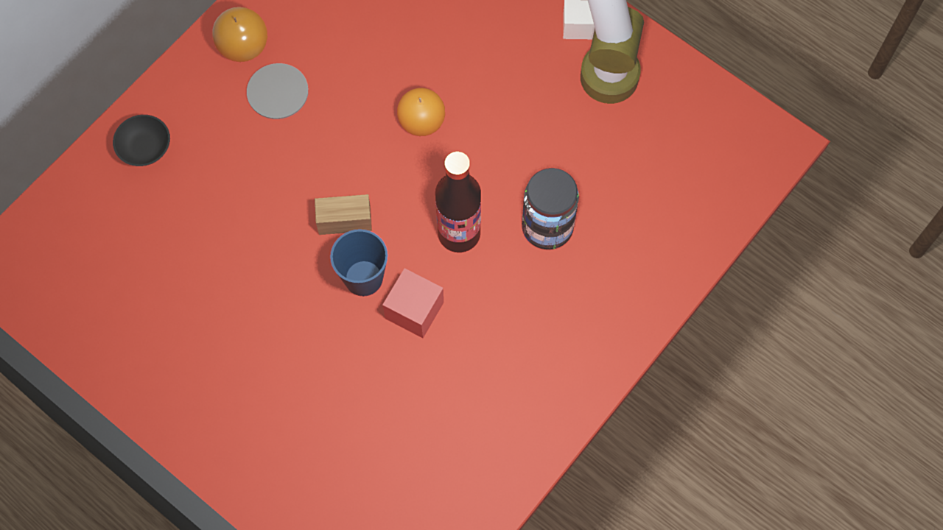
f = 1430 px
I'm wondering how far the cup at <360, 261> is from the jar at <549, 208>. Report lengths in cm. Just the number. 28
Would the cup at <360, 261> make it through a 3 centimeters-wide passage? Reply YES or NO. NO.
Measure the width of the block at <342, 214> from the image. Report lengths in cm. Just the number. 5
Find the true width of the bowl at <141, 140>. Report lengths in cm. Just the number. 8
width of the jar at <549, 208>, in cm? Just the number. 7
